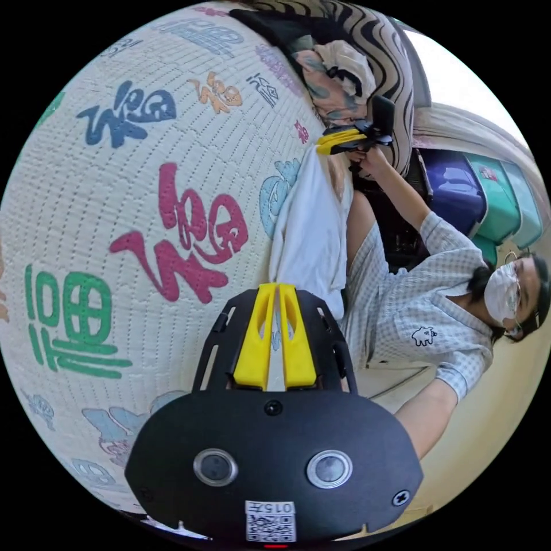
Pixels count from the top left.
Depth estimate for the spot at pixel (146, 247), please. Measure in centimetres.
approximately 9cm

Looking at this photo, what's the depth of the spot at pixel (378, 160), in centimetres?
approximately 30cm

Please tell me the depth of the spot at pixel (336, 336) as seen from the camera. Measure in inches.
approximately 3in

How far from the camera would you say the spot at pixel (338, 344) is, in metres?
approximately 0.07m

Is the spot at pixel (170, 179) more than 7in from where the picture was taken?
no

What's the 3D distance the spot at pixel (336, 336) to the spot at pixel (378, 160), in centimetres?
approximately 47cm

